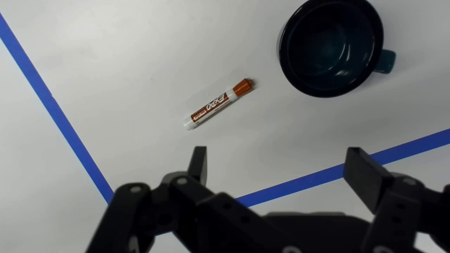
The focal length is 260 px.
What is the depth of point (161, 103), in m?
0.40
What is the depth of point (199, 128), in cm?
40.3
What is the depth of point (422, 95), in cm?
35.6
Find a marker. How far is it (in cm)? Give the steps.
Location: (219, 104)
Edges: (184, 126), (253, 81)
Size in pixels = √((253 - 184)² + (126 - 81)²) = 82 px
Physical size ≈ 12.6 cm
Depth = focal length · physical size / size in pixels = 260 · 12.6 / 82 = 40.0 cm
